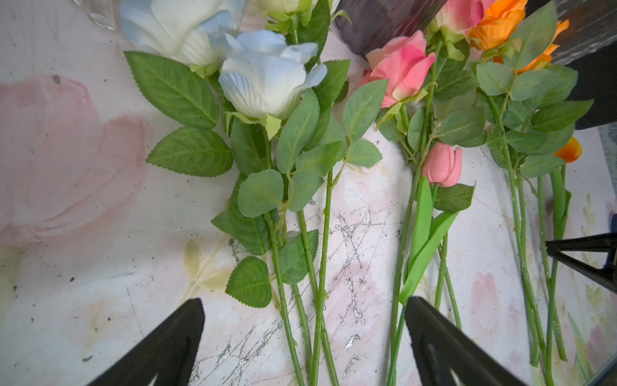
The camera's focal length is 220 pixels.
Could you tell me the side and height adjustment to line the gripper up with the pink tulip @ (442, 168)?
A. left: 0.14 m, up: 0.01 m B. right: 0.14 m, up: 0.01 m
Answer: B.
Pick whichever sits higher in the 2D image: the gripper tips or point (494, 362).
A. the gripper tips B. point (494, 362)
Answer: A.
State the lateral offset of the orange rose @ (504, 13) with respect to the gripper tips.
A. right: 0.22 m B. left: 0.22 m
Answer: A.
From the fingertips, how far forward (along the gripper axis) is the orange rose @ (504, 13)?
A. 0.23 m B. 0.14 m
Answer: A.
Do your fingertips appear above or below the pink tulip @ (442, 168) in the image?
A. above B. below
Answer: B.
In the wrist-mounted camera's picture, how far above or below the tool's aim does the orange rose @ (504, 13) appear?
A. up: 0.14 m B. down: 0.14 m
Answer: A.
